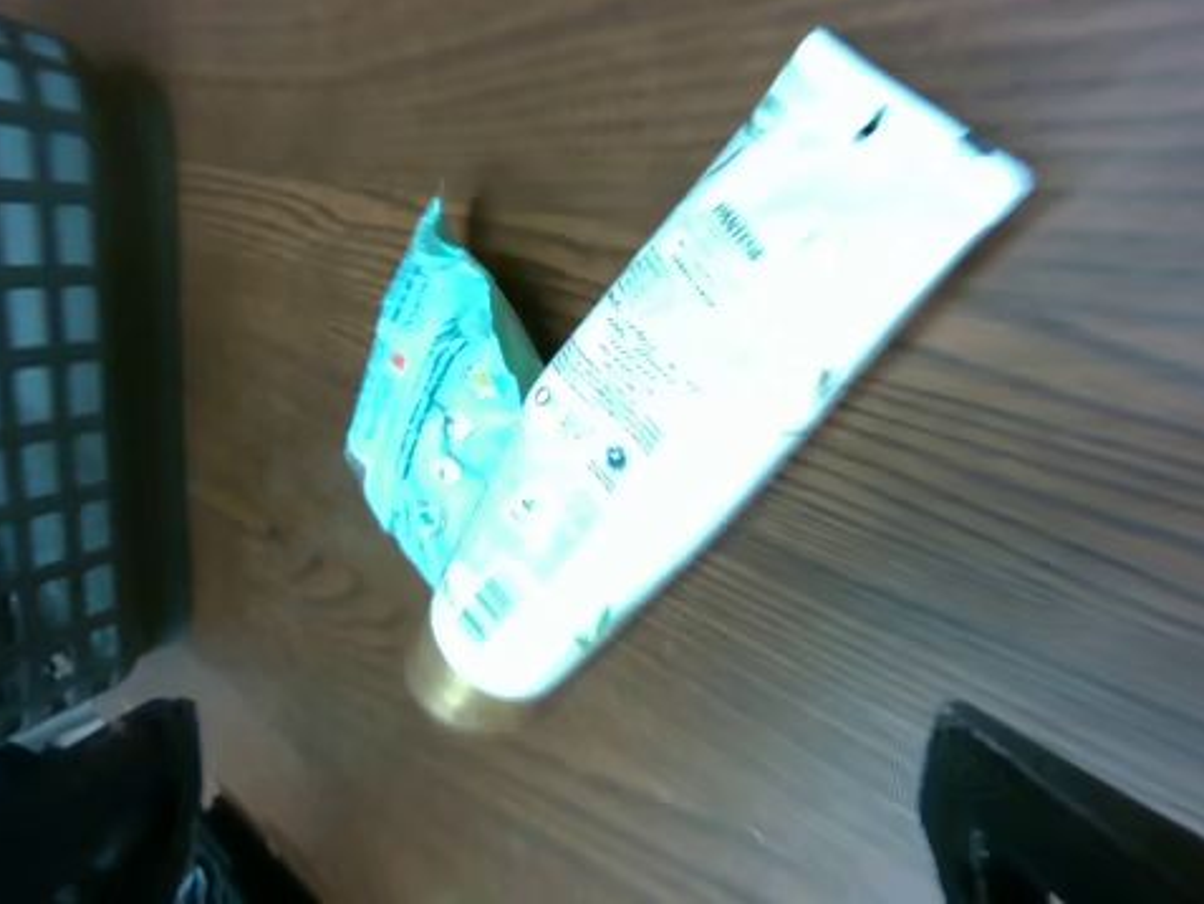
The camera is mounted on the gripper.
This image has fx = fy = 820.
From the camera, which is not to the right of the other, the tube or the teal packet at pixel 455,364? The teal packet.
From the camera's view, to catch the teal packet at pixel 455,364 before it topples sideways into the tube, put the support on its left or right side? Right.
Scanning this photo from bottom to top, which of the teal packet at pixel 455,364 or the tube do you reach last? The tube.
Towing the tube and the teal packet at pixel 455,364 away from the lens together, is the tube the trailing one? Yes.
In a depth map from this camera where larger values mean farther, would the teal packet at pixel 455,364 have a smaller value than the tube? No.
